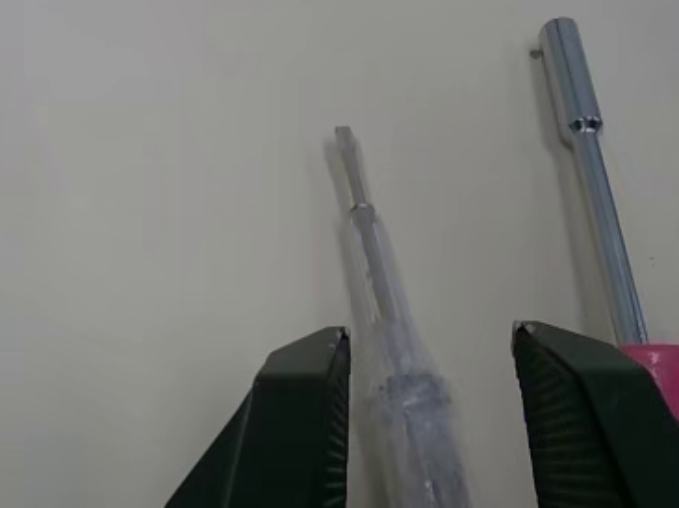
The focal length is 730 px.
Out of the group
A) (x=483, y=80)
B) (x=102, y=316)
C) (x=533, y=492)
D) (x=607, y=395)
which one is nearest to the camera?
(x=607, y=395)

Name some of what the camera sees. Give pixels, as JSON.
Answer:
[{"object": "clear-handled screwdriver", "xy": [409, 416]}]

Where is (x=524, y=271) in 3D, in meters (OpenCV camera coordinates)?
(0.037, 0.004, 0.145)

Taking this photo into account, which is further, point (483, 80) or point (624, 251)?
point (483, 80)

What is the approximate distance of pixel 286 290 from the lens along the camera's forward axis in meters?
0.145

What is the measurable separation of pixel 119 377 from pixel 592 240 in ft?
0.319

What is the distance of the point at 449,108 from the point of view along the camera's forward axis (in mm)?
171

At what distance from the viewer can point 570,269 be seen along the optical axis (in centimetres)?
14.5

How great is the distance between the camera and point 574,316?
13.9 centimetres

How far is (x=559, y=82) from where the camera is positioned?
16.8cm

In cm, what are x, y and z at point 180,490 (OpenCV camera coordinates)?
(-1.5, 2.2, 6.7)

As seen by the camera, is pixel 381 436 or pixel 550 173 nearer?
pixel 381 436

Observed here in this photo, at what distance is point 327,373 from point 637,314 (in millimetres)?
80

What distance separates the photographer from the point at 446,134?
0.546 ft

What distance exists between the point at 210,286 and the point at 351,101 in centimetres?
5.8

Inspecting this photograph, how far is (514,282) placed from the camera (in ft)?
0.473

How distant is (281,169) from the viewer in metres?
0.162
